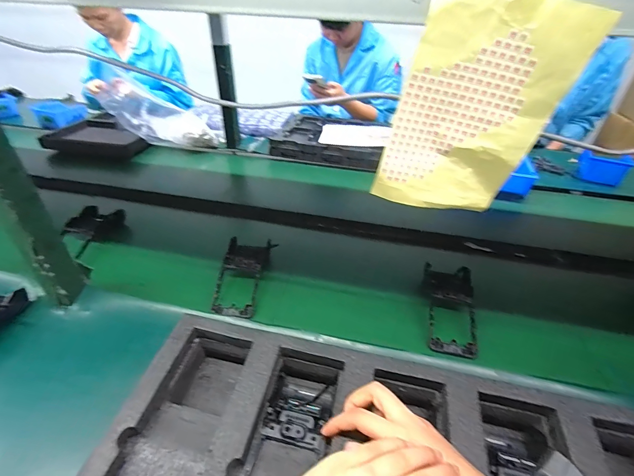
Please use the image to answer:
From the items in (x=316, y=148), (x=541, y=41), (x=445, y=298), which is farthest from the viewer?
(x=316, y=148)

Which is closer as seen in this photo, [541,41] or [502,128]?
[541,41]

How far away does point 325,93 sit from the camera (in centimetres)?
129.3

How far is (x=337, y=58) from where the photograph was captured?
55.87 inches

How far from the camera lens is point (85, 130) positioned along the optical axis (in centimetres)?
115.3

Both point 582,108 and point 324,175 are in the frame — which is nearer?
point 324,175

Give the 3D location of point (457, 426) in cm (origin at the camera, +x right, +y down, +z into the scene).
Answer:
(14.5, 19.4, 33.9)

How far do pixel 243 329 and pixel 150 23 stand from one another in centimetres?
177.3

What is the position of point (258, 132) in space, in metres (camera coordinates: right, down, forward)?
(-0.214, -0.382, 1.190)

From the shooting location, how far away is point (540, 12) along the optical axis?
0.235m

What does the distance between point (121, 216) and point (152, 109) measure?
1.630ft

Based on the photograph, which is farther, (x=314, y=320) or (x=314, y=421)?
(x=314, y=320)

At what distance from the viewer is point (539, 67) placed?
256mm

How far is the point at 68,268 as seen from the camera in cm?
51.3

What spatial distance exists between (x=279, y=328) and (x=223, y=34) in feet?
2.670

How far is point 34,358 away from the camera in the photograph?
467 mm

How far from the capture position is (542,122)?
279 mm

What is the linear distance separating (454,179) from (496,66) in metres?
0.103

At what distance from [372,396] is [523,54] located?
1.069ft

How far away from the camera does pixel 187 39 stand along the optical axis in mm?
1690

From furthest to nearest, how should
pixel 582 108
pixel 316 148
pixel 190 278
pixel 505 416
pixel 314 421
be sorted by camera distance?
pixel 582 108 > pixel 316 148 > pixel 190 278 > pixel 505 416 > pixel 314 421

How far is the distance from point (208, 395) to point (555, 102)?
48.2 cm

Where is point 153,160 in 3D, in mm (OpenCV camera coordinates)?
(-535, -252, 1074)
